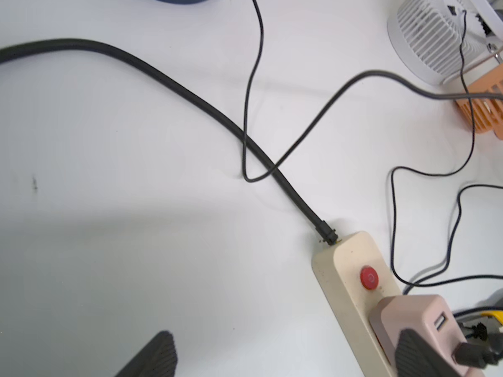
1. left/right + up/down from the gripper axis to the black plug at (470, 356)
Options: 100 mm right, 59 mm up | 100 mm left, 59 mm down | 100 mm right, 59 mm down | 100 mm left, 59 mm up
100 mm right, 59 mm down
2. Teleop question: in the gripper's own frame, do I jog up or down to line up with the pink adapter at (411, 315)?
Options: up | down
down
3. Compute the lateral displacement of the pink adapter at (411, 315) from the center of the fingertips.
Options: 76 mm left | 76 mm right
76 mm right
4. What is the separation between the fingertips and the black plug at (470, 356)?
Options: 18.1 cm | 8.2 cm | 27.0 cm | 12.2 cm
12.2 cm
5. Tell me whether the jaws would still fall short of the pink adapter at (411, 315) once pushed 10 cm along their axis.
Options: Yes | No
No
